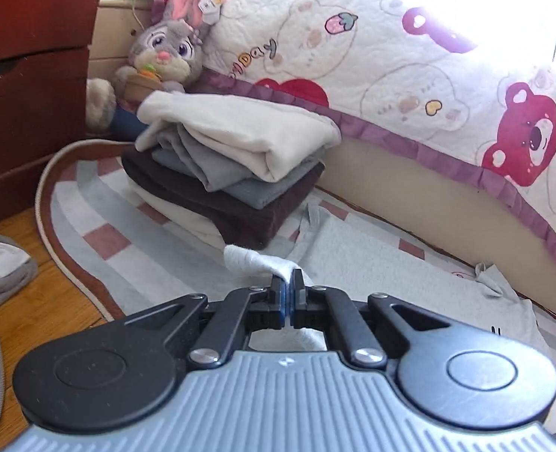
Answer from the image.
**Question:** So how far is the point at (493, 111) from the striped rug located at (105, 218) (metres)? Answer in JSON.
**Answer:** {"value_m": 0.782}

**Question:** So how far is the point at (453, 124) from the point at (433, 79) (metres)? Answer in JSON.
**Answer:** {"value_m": 0.104}

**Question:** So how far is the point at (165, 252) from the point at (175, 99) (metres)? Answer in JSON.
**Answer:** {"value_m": 0.233}

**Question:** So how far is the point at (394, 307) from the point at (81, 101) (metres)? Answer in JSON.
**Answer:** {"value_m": 0.582}

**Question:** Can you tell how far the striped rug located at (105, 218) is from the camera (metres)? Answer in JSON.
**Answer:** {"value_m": 0.421}

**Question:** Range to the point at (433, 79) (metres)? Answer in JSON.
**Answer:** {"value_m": 0.458}

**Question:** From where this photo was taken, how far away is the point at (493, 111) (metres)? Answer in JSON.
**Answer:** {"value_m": 0.420}

